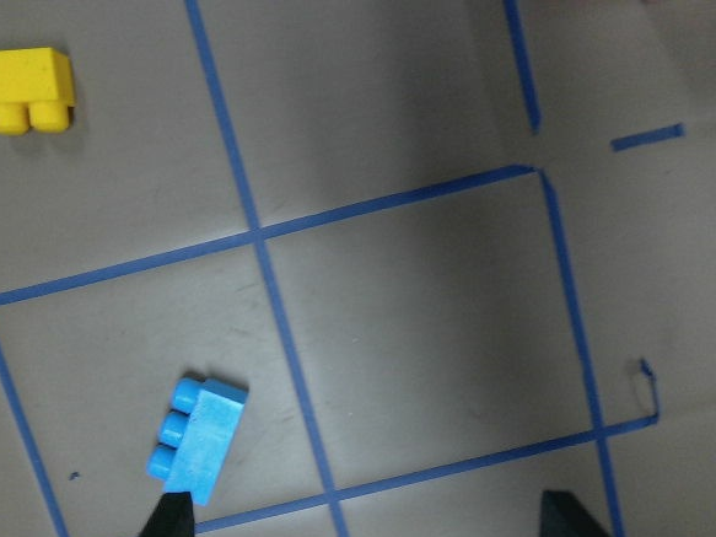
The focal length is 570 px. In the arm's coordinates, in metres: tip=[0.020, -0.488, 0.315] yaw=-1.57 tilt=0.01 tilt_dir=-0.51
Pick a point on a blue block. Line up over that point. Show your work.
Blue block: at (195, 433)
Spot straight below the gripper: (341, 327)
Offset right in the picture ≈ -0.119 m
Offset up in the picture ≈ -0.079 m
Picture right, in the arm's axes = (cos(yaw), sin(yaw)) = (cos(-1.57), sin(-1.57)) = (0.001, -1.000)
Picture up, in the arm's axes = (-sin(yaw), cos(yaw)) = (1.000, 0.001)
Move = offset right * picture right + offset up * picture up = -0.119 * (0.001, -1.000) + (-0.079) * (1.000, 0.001) = (-0.079, 0.119) m
New position = tip + move = (0.020, -0.488) + (-0.079, 0.119) = (-0.059, -0.369) m
Length of the move = sqrt((-0.079)^2 + 0.119^2) = 0.143 m
Lined up to begin with (within 0.02 m)? 0.143 >= 0.02, so no
